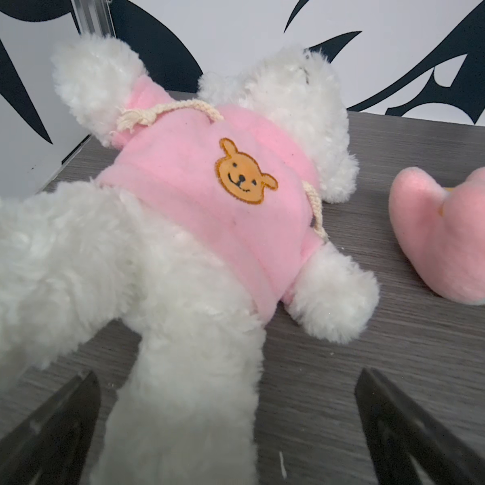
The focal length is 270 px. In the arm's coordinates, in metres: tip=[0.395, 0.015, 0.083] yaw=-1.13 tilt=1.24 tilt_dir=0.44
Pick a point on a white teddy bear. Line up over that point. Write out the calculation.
White teddy bear: at (176, 246)
Spot straight below the gripper: (223, 389)
Error right in the picture: about -0.019 m
Error up in the picture: about 0.043 m
Picture right, in the arm's axes = (cos(yaw), sin(yaw)) = (cos(-1.13), sin(-1.13)) = (0.427, -0.904)
Picture up, in the arm's axes = (-sin(yaw), cos(yaw)) = (0.904, 0.427)
Move = error right * picture right + error up * picture up = -0.019 * (0.427, -0.904) + 0.043 * (0.904, 0.427) = (0.031, 0.036) m
Goal = tip + move = (0.395, 0.015) + (0.031, 0.036) = (0.426, 0.051) m
Distance to move = sqrt(0.031^2 + 0.036^2) = 0.048 m
Already lined up (within 0.02 m)? 0.048 >= 0.02, so no
